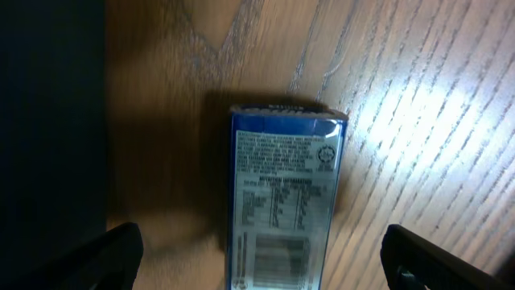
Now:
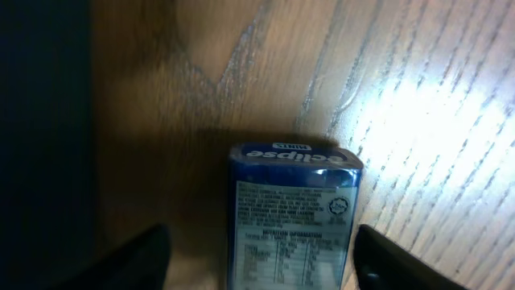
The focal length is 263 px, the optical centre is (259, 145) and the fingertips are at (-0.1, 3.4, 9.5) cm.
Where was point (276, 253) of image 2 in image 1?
[271, 198]
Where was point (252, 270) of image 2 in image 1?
[249, 215]
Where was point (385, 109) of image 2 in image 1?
[371, 73]
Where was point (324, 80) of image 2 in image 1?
[315, 47]
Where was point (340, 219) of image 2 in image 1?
[328, 167]
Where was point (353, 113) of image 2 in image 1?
[341, 78]
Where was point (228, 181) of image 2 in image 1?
[229, 132]
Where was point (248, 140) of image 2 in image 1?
[246, 102]
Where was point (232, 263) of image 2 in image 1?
[232, 209]
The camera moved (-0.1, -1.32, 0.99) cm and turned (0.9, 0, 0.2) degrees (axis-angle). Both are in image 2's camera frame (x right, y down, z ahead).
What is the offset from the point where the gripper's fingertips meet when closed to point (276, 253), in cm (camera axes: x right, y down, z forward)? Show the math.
In image 1: (271, 198)
Lens distortion: small
With the camera's turn undone = (271, 198) rotated by (-0.9, 0, -0.2) degrees = (271, 202)
Shift in y = 202 − 253 = -51 px
Pixels from centre = 202 − 145 = 57 px
Depth = (focal length × move down − pixels from centre × move ahead) / shift = (263 × (-1.32) − 57 × 0.99) / (-51) = (-347.16 − 56.43) / (-51) = -403.59 / (-51) = 7.9 cm
Right of the camera = (x − centre x) × depth / focal length = (276 − 259) × 7.9 / 263 = 0.5 cm
Down from the camera = (y − centre y) × depth / focal length = (253 − 145) × 7.9 / 263 = 3.2 cm
From the fingertips = (right, down, depth) − fingertips = (0.5, 3.2, 7.9) − (-0.1, 3.4, 9.5) = (0.6, -0.2, -1.6) cm
Between the fingers? yes
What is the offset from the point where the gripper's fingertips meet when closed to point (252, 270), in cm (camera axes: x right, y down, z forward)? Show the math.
In image 1: (249, 215)
Lens distortion: small
With the camera's turn undone = (249, 215) rotated by (-0.9, 0, -0.2) degrees = (249, 219)
Shift in y = 219 − 270 = -51 px
Pixels from centre = 219 − 145 = 74 px
Depth = (focal length × move down − pixels from centre × move ahead) / shift = (263 × (-1.32) − 74 × 0.99) / (-51) = (-347.16 − 73.26) / (-51) = -420.42 / (-51) = 8.2 cm
Right of the camera = (x − centre x) × depth / focal length = (252 − 259) × 8.2 / 263 = -0.2 cm
Down from the camera = (y − centre y) × depth / focal length = (270 − 145) × 8.2 / 263 = 3.9 cm
From the fingertips = (right, down, depth) − fingertips = (-0.2, 3.9, 8.2) − (-0.1, 3.4, 9.5) = (-0.1, 0.5, -1.3) cm
Between the fingers? yes
